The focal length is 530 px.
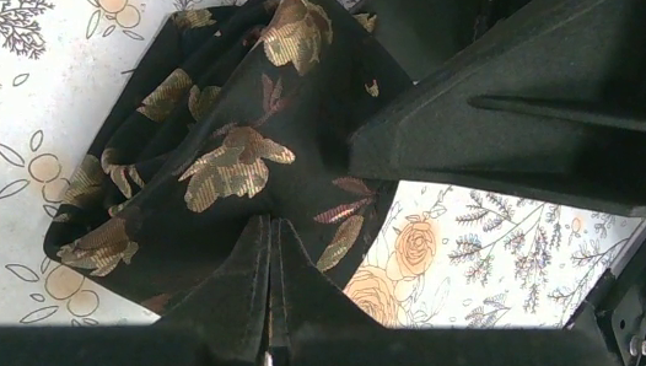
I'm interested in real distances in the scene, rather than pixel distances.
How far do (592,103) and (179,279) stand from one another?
0.389 ft

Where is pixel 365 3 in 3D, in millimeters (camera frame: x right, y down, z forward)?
(16, -70, 205)

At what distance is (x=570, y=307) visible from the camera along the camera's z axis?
0.337 metres

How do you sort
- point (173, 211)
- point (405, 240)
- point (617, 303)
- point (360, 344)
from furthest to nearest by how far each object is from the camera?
point (617, 303) → point (405, 240) → point (173, 211) → point (360, 344)

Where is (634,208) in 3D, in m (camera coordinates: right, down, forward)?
(0.079, 0.006, 0.140)

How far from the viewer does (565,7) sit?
4.80 inches

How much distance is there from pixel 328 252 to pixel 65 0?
0.383 ft

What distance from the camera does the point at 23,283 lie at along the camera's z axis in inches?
6.19

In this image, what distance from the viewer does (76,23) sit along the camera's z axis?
6.45 inches

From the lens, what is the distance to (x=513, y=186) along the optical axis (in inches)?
5.62

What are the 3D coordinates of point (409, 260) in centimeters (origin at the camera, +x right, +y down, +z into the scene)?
(4.0, 3.7, 25.5)

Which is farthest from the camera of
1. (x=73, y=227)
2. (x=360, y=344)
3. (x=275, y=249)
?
(x=73, y=227)

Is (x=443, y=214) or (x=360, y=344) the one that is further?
(x=443, y=214)

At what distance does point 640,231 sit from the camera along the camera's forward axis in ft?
1.272

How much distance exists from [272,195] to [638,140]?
9.7 centimetres

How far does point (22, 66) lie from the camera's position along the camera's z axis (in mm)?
155

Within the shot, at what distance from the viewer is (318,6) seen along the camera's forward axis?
149 mm

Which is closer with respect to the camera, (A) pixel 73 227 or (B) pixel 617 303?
(A) pixel 73 227

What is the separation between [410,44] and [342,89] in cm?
7.5

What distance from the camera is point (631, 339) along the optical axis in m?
0.359

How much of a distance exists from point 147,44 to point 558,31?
128 millimetres

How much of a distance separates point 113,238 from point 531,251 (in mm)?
248

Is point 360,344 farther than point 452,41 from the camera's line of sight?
No
